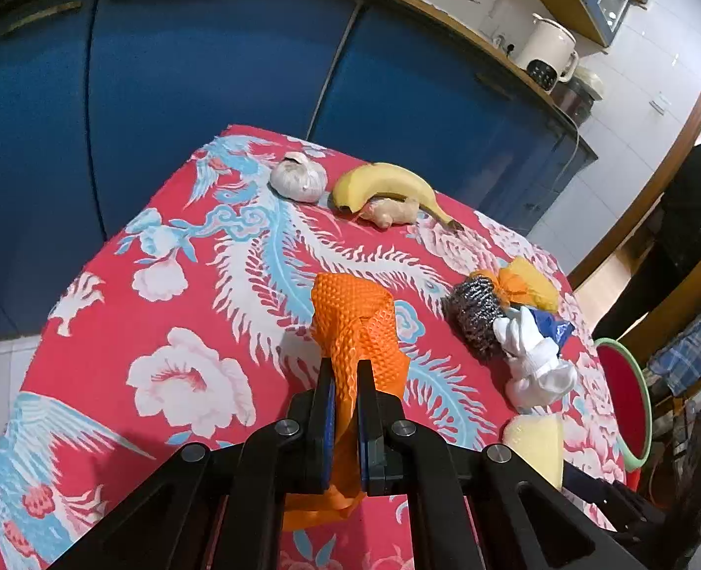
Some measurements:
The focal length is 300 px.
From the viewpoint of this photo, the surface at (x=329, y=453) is 73mm away.
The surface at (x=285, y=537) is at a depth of 108mm.
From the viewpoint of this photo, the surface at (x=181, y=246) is 198mm away.
